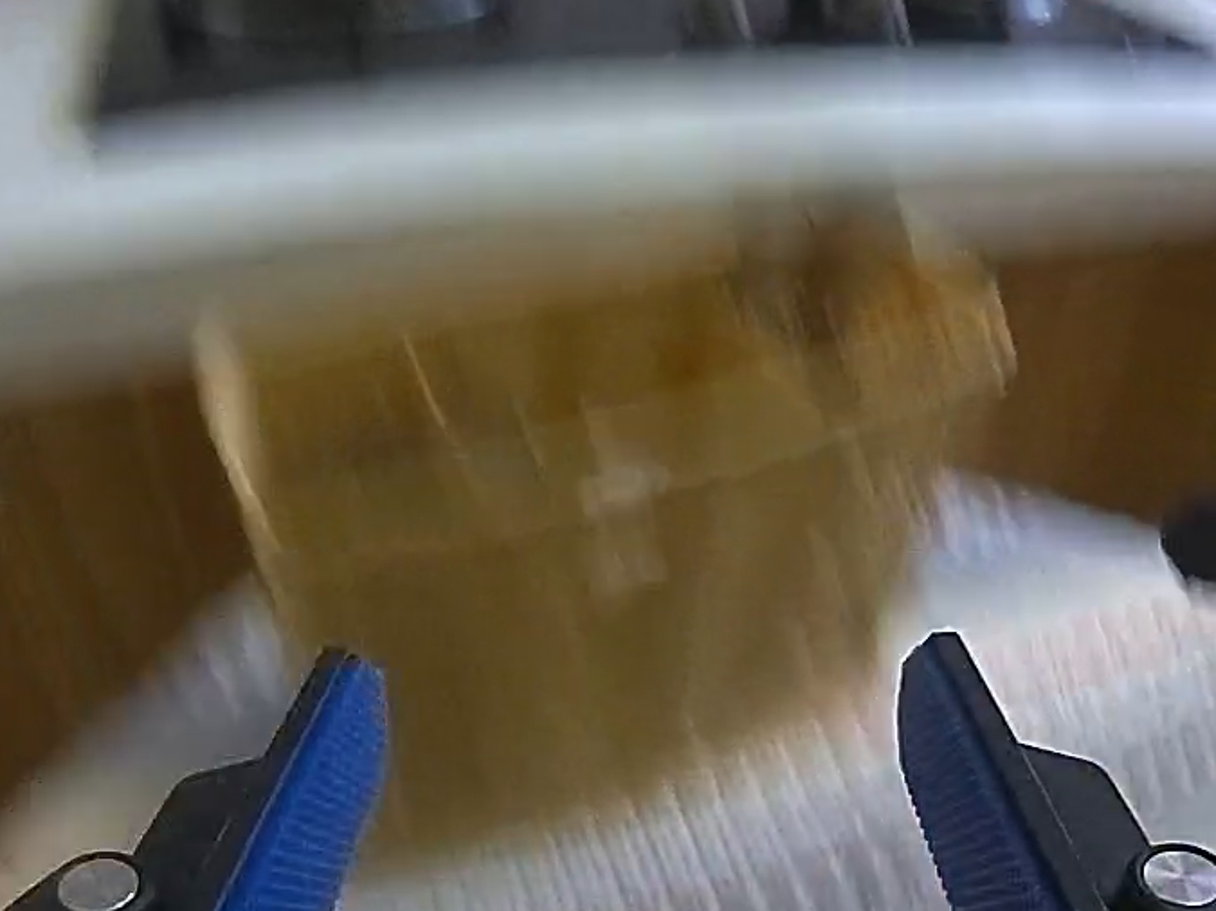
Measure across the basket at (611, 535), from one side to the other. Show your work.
Actual span ~ 13.8 cm
Edge pixels: (592, 287), (675, 779)
Apparent span = sqrt((675 - 592)**2 + (779 - 287)**2) = 499 px
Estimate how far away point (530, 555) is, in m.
0.221
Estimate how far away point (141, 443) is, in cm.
39.3
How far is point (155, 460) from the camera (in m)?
0.400
